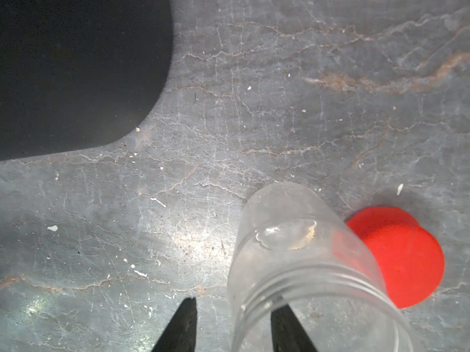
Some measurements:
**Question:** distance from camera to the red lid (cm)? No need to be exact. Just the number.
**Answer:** 16

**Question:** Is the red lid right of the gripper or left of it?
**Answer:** right

